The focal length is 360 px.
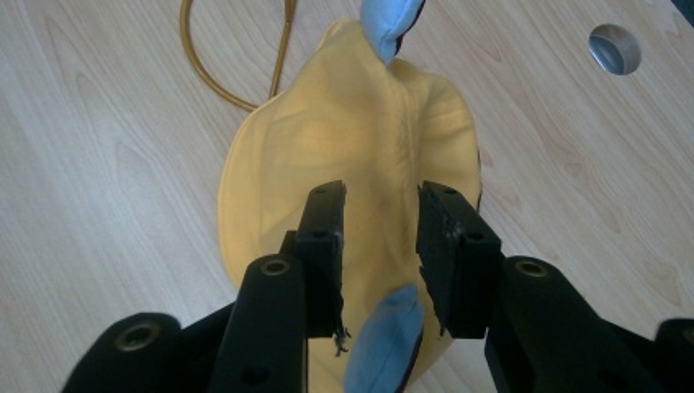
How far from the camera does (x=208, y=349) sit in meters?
0.064

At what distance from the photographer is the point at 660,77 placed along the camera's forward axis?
1.014ft

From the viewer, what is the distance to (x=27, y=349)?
210 mm

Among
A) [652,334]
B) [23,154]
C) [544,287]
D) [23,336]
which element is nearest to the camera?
[544,287]

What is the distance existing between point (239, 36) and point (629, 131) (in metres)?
0.325

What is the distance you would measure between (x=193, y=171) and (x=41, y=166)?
0.317ft

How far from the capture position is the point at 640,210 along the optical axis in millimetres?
280

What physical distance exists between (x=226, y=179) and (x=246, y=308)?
19.6cm

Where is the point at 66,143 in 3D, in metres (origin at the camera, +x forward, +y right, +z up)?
(0.238, -0.189, 0.036)

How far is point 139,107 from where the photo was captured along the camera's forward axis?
0.249m

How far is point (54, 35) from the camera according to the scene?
252 mm

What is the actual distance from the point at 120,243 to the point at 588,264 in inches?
13.04

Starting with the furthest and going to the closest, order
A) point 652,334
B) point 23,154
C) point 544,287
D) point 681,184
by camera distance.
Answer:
point 681,184
point 652,334
point 23,154
point 544,287

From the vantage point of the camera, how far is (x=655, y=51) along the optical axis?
1.031 ft

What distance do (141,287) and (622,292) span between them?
1.116 feet

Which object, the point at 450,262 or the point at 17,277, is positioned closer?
the point at 450,262

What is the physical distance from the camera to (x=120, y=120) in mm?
245

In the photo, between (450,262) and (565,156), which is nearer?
(450,262)

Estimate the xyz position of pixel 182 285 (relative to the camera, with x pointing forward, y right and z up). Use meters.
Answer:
(0.229, -0.106, -0.058)

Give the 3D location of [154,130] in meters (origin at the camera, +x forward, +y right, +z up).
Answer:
(0.247, -0.134, 0.046)

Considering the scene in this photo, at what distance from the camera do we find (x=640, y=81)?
30.6 cm

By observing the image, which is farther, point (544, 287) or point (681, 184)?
point (681, 184)

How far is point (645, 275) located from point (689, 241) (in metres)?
0.051
